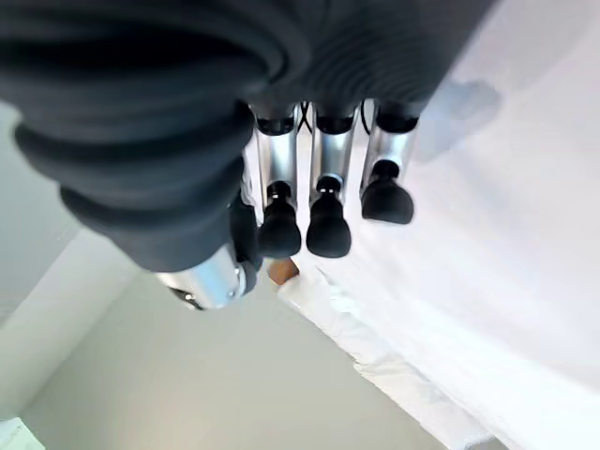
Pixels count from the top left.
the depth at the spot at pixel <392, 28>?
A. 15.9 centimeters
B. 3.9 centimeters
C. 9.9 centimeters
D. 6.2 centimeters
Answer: D. 6.2 centimeters
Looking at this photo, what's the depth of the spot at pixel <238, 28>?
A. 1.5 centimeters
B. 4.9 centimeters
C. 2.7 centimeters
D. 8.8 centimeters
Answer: B. 4.9 centimeters
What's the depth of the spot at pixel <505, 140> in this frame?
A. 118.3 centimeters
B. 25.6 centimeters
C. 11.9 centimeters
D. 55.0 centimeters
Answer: C. 11.9 centimeters
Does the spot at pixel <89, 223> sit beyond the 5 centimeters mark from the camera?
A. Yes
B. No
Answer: A. Yes
